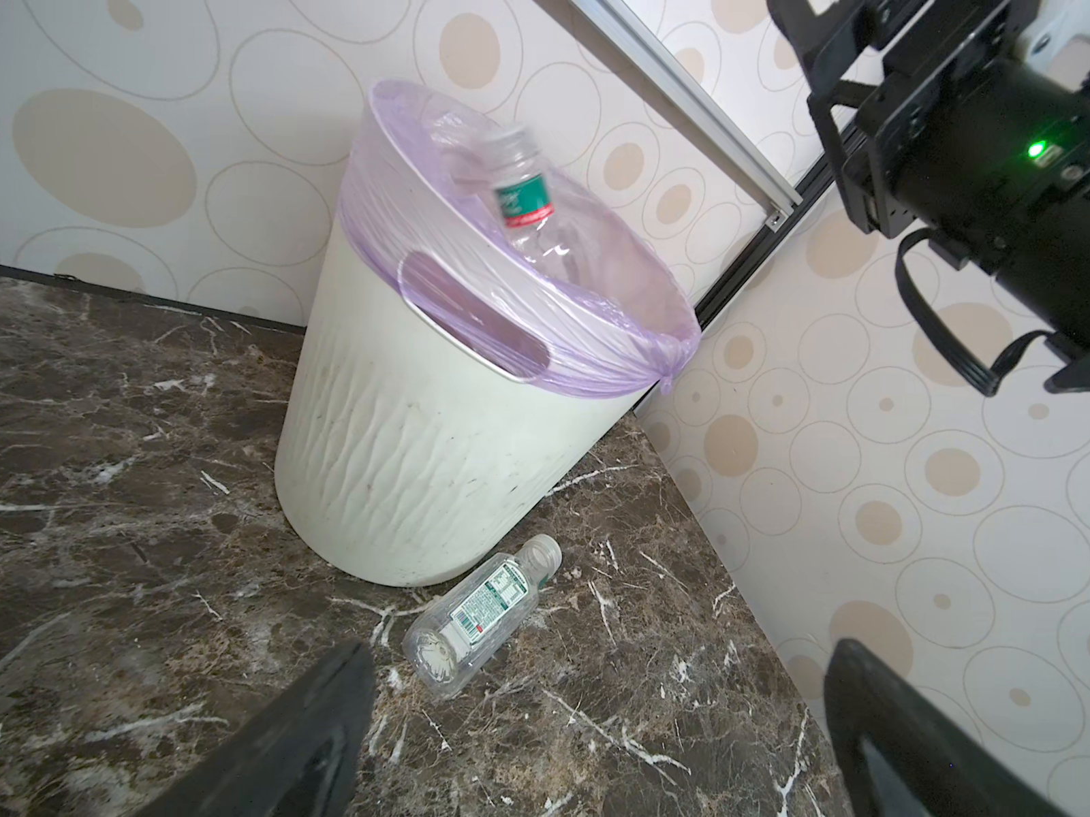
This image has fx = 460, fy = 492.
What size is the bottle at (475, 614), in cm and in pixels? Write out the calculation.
True span ≈ 16.4 cm
Opposite edges: (419, 677), (546, 535)
Apparent span = √((546 - 419)² + (677 - 535)²) = 191 px
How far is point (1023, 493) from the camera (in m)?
0.550
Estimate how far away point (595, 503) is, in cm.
63.2
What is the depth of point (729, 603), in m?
0.664
